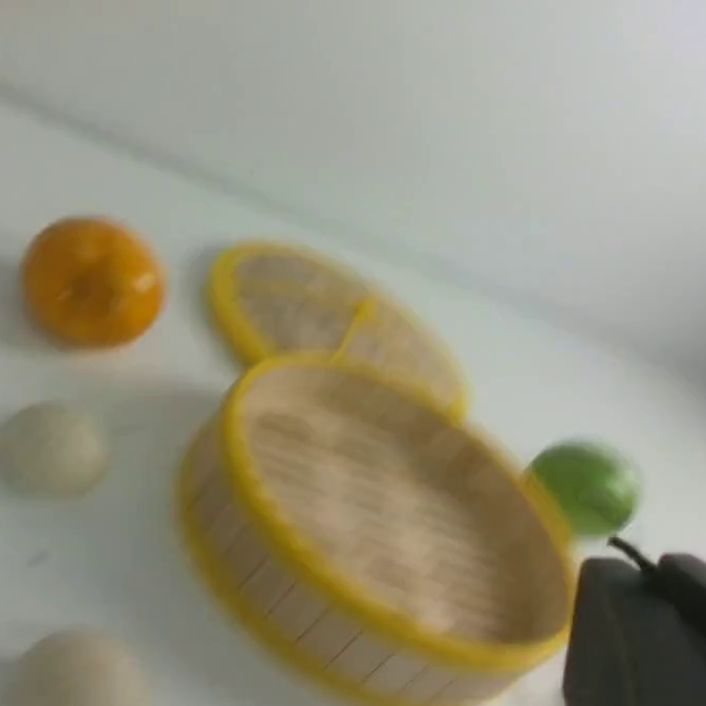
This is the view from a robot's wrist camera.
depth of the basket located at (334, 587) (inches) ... 16.0
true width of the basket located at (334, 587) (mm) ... 191
